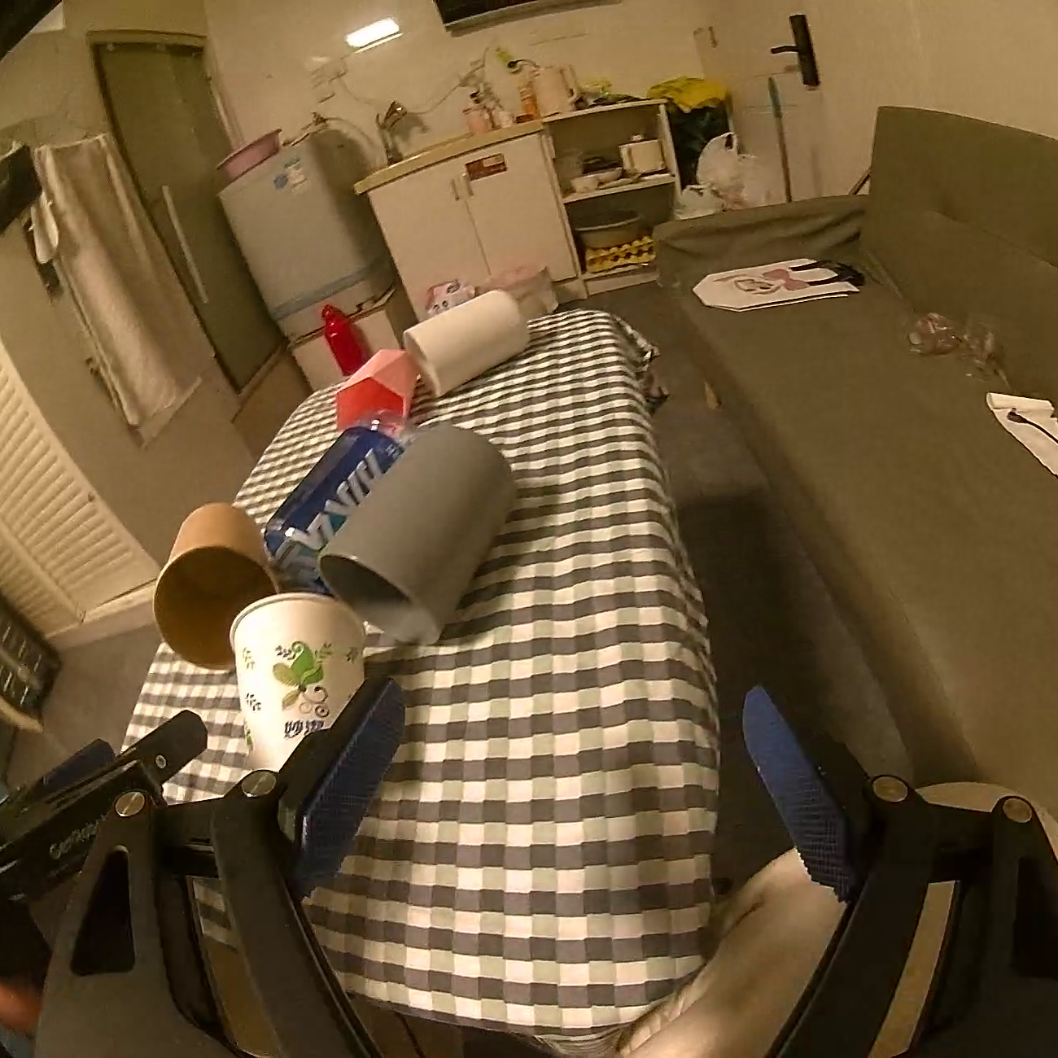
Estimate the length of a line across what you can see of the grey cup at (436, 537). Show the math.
Physical span ≈ 6.6 cm
Endpoints: (373, 488), (476, 569)
Span in the image = √((476 − 373)² + (569 − 488)²) = 131 px
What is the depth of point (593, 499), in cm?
29.2
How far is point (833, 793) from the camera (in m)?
0.070
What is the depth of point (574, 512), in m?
0.288
